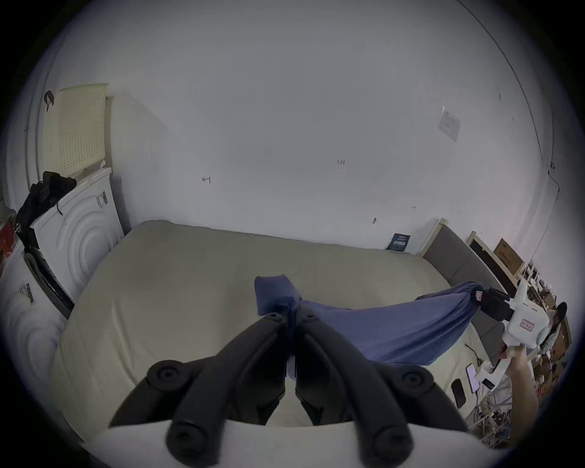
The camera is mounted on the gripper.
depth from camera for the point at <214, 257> Approximately 0.719 m
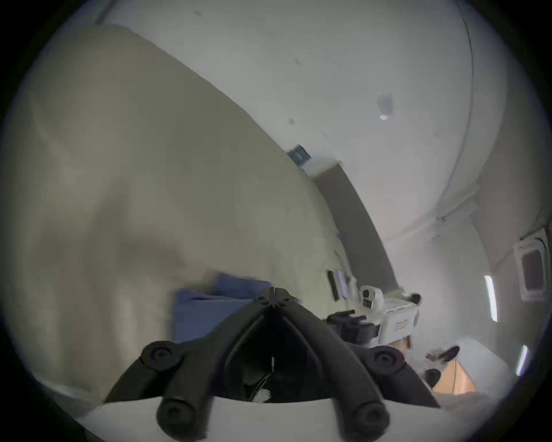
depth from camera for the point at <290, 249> Approximately 0.517 m
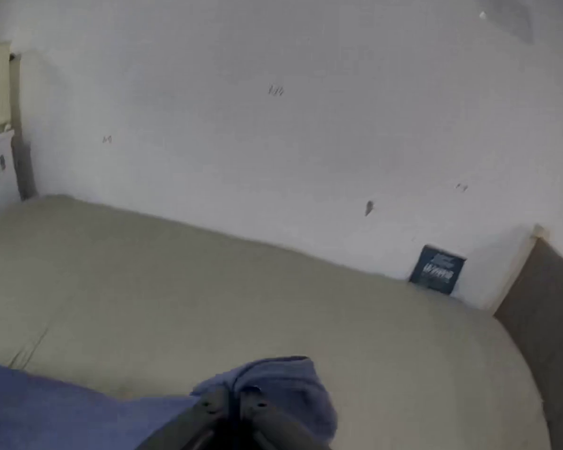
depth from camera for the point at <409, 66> Approximately 0.639 m
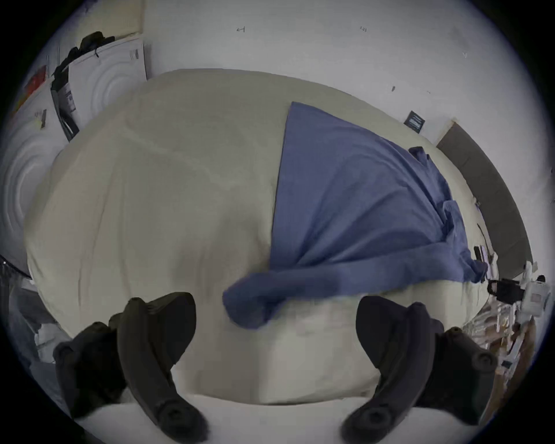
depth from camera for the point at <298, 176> Approximately 0.224 m
